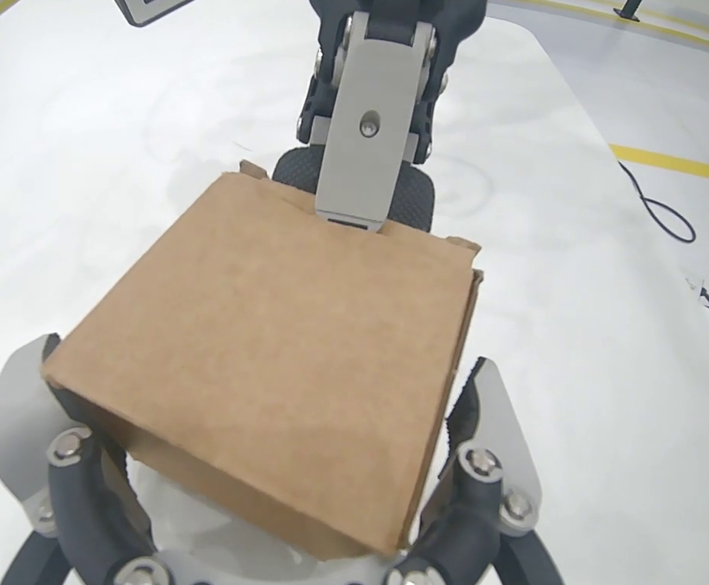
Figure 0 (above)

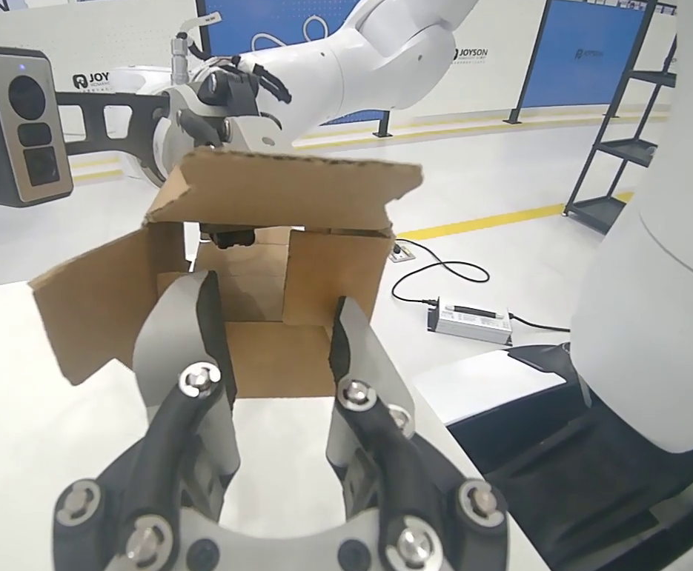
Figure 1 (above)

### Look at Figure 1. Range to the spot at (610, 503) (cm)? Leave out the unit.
59.2

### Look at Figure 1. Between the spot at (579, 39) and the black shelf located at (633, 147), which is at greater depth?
spot at (579, 39)

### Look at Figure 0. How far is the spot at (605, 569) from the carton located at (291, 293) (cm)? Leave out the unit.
17.1

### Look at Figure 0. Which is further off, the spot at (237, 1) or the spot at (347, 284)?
spot at (237, 1)

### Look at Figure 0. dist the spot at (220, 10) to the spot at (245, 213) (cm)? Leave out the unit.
41.7

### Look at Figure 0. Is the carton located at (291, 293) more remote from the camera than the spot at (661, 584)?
No

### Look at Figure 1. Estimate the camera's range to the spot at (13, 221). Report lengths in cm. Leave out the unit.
186.9

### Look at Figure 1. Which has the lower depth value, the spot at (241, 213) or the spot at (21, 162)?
spot at (241, 213)

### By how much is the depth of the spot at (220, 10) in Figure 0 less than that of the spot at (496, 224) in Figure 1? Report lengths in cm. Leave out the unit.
171.9

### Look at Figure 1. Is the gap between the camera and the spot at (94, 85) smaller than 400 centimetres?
Yes

